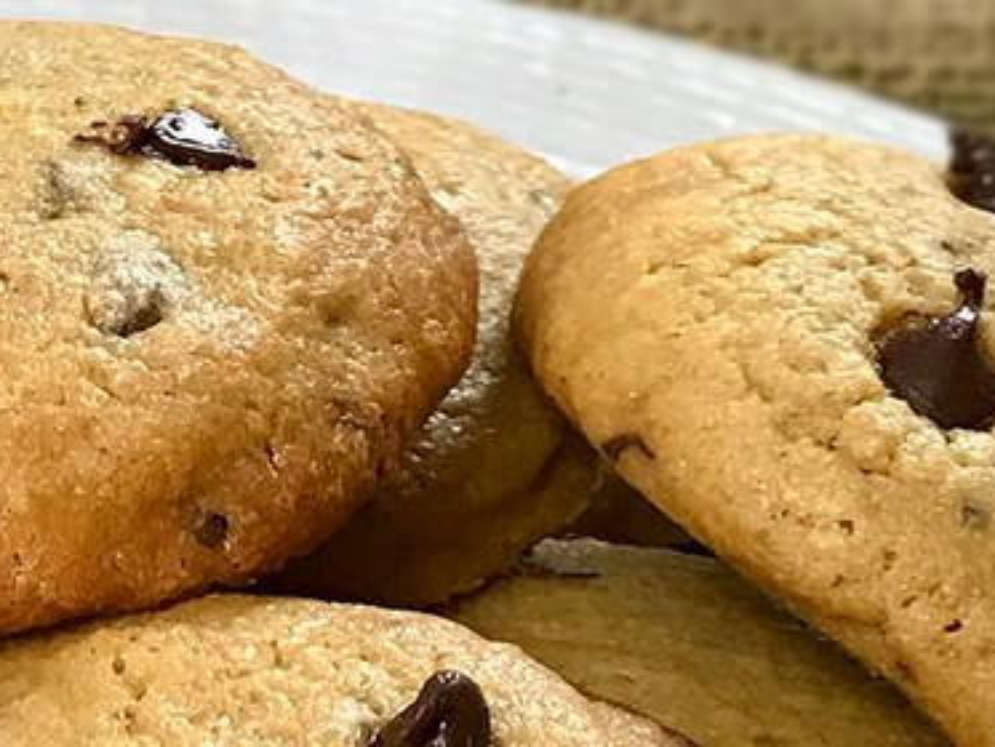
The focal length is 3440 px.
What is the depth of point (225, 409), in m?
0.18
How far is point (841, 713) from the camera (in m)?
0.19
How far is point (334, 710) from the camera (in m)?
0.18
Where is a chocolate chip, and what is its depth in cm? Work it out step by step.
Location: (172, 140)
Edges: (81, 134), (257, 164)
Size in the image = sqrt((257 - 81)^2 + (164 - 134)^2) = 179 px
True size ≈ 1.0 cm
Distance = focal length * true size / size in the image = 3440 * 1.0 / 179 = 19.2 cm
